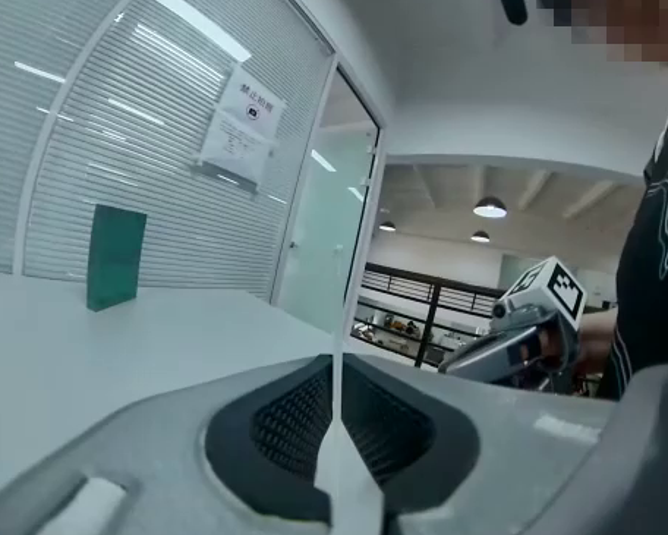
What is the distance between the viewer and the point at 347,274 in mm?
2039

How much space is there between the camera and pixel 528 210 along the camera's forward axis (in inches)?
157.12

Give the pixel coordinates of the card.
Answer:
(340, 421)

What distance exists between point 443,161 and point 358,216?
1038 millimetres

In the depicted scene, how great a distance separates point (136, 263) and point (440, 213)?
5.478 m

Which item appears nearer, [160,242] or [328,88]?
[160,242]

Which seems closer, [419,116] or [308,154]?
[308,154]

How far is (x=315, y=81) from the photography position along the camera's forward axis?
1.110m

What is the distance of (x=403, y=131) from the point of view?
199.3 cm

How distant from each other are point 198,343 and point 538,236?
604.9 cm

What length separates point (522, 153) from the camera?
1.419 meters

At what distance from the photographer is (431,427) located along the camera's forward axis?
2.40 inches

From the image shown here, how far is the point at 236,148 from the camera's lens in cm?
84.1

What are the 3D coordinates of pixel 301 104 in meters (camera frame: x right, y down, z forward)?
(-0.197, -0.931, 1.072)

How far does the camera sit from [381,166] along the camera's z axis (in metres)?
2.041

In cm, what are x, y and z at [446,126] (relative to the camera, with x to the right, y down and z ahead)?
(110.9, -137.6, 178.0)

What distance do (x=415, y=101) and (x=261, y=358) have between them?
2721 millimetres

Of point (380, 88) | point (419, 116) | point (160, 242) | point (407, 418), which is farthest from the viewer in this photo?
point (419, 116)
